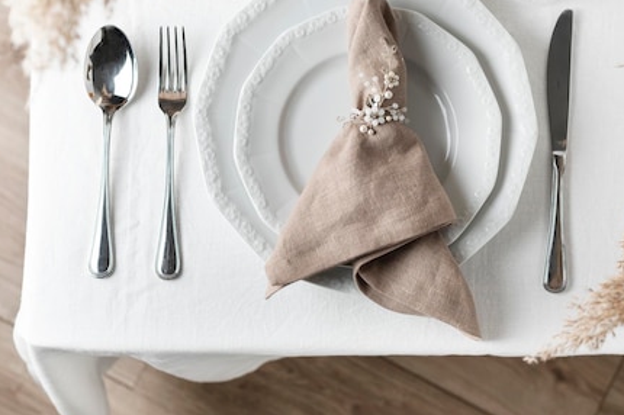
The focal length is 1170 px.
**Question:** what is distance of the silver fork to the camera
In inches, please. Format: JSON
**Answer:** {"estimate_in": 36.7}

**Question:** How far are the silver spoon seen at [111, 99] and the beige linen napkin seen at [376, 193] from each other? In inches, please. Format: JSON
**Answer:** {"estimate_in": 9.1}

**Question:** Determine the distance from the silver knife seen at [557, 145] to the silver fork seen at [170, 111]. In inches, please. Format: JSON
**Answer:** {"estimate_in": 12.2}

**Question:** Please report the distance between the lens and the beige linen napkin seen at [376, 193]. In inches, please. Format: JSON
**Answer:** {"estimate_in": 34.3}

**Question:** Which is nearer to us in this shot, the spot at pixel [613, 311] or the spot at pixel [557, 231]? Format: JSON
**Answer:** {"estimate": "spot at pixel [613, 311]"}

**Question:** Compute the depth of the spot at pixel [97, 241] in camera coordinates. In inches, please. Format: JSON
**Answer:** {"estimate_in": 36.4}

